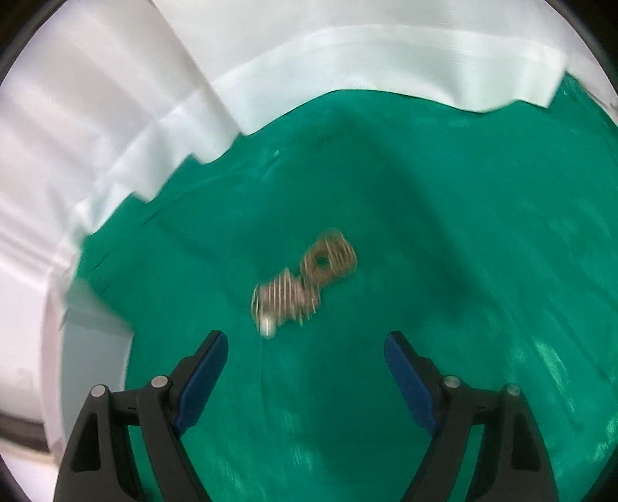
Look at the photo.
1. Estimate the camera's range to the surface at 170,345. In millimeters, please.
191
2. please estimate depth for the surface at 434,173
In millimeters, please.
143
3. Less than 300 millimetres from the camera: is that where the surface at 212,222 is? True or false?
True
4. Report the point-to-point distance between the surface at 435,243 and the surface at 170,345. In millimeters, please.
236
